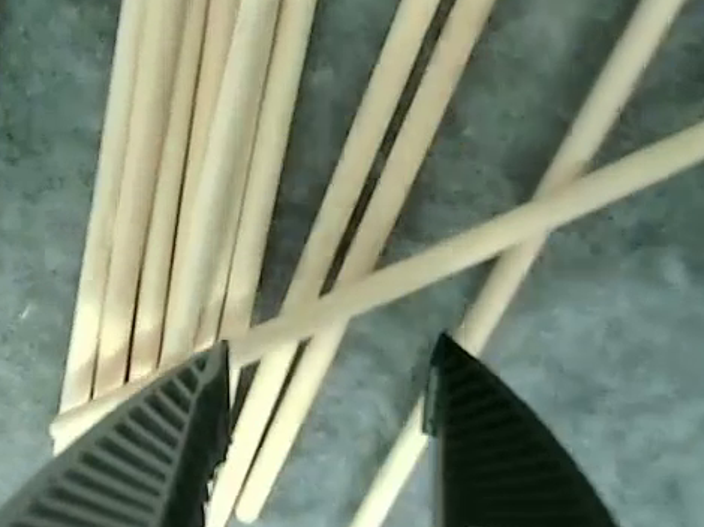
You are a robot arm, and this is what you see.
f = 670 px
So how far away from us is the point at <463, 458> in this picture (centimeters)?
9.7

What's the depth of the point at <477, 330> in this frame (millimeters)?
135

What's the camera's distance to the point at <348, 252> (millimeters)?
132

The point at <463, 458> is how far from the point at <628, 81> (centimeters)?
7.0

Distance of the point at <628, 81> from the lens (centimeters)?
11.9

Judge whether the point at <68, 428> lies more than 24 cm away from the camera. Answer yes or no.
No.

